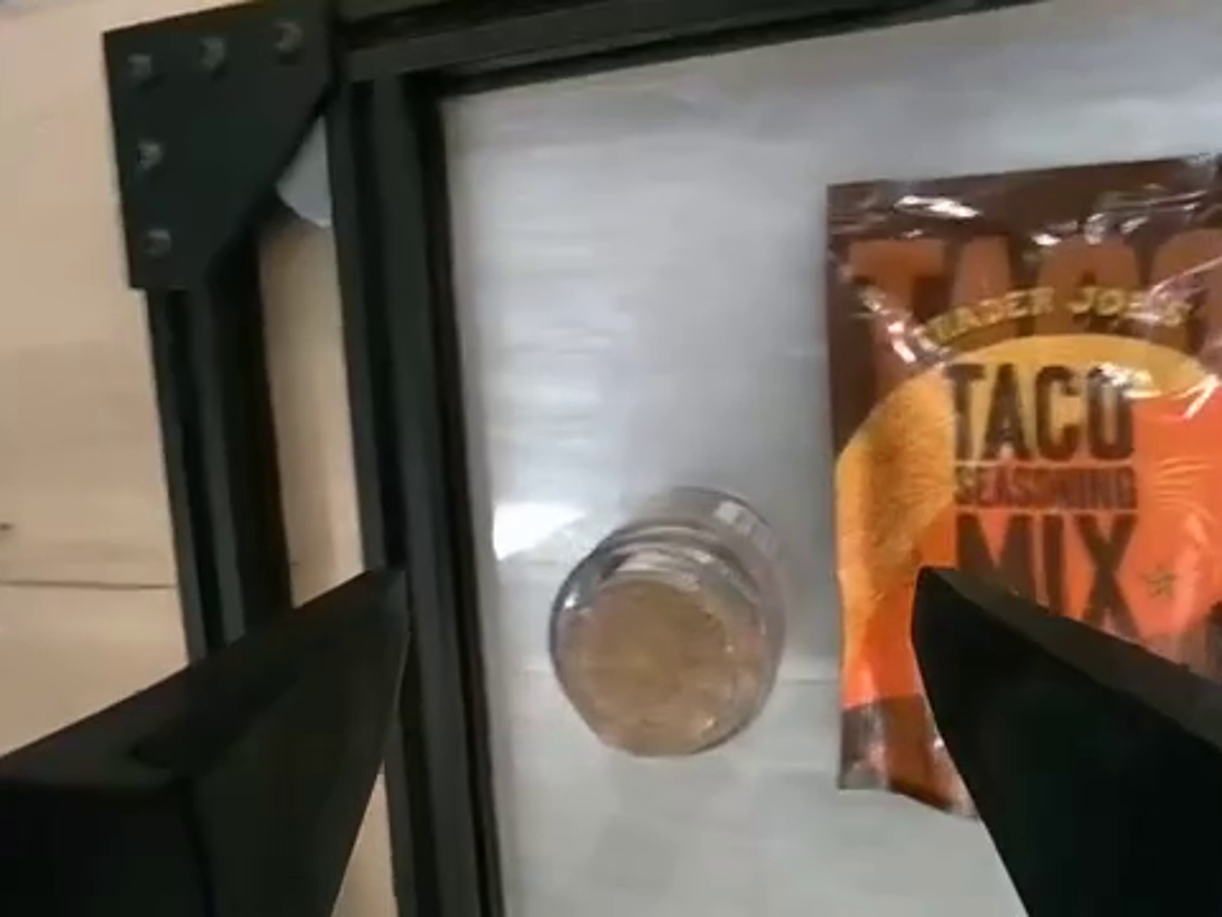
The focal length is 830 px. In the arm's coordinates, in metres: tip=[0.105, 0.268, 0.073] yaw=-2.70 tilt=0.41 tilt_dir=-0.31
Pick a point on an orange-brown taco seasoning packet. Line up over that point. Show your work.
Orange-brown taco seasoning packet: at (1060, 459)
Going straight down, the gripper lands at: (711, 563)
Offset right in the image ≈ 0.061 m
Offset up in the image ≈ 0.017 m
Image right, in the arm's axes = (cos(yaw), sin(yaw)) = (cos(-2.70), sin(-2.70)) = (-0.904, -0.427)
Image up, in the arm's axes = (-sin(yaw), cos(yaw)) = (0.427, -0.904)
Move = offset right × image right + offset up × image up = 0.061 × (-0.904, -0.427) + 0.017 × (0.427, -0.904) = (-0.048, -0.041) m
New position = tip + move = (0.105, 0.268) + (-0.048, -0.041) = (0.057, 0.227) m
Length of the move = √((-0.048)² + (-0.041)²) = 0.063 m
Lined up to begin with (within 0.02 m)? 0.063 ≥ 0.02, so no
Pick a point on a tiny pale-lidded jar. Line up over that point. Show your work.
Tiny pale-lidded jar: at (663, 625)
Going straight down, the gripper lands at: (711, 563)
Offset right in the image ≈ -0.006 m
Offset up in the image ≈ -0.008 m
Image right, in the arm's axes = (cos(yaw), sin(yaw)) = (cos(-2.70), sin(-2.70)) = (-0.904, -0.427)
Image up, in the arm's axes = (-sin(yaw), cos(yaw)) = (0.427, -0.904)
Move = offset right × image right + offset up × image up = -0.006 × (-0.904, -0.427) + (-0.008) × (0.427, -0.904) = (0.002, 0.010) m
New position = tip + move = (0.105, 0.268) + (0.002, 0.010) = (0.107, 0.278) m
Length of the move = √(0.002² + 0.010²) = 0.010 m
Lined up to begin with (within 0.02 m)? 0.010 < 0.02, so yes
